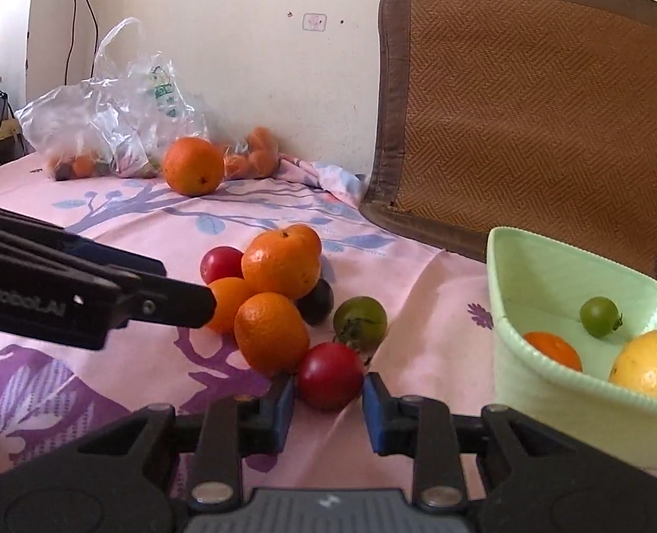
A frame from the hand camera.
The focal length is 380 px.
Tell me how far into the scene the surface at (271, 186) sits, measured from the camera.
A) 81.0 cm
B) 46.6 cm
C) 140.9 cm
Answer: B)
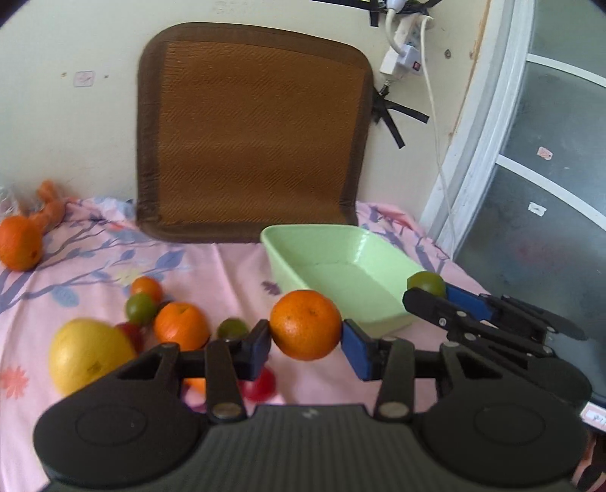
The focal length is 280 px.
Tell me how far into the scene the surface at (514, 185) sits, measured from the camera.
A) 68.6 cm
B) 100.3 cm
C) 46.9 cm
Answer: C)
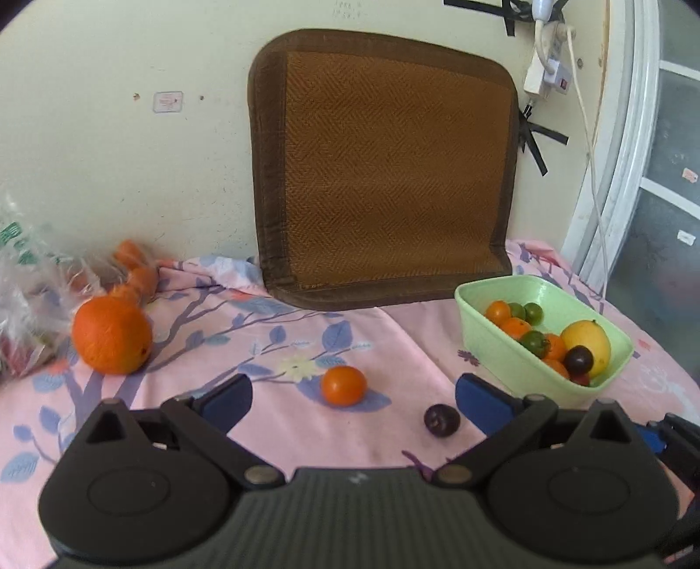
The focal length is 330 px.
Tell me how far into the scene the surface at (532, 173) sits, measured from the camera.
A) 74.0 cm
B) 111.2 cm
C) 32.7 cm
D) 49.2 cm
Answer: D)
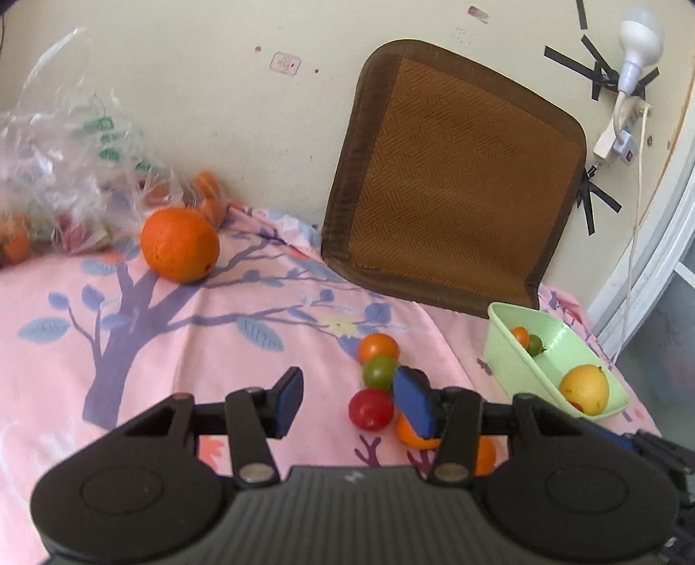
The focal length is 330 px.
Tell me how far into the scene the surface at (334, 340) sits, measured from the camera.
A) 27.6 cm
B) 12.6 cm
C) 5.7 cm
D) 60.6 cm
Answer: A)
